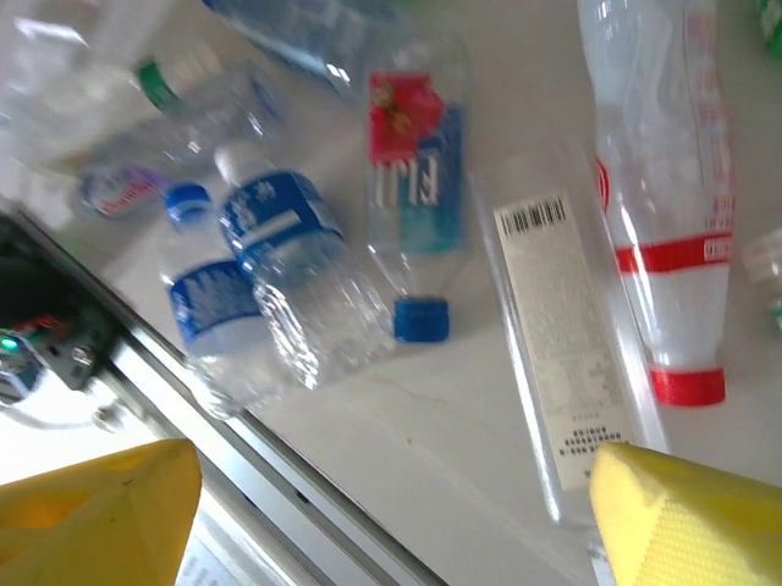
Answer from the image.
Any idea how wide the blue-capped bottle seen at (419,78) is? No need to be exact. 5 cm.
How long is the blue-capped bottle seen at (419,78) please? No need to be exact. 16 cm.
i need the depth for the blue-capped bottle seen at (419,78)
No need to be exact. 25 cm.
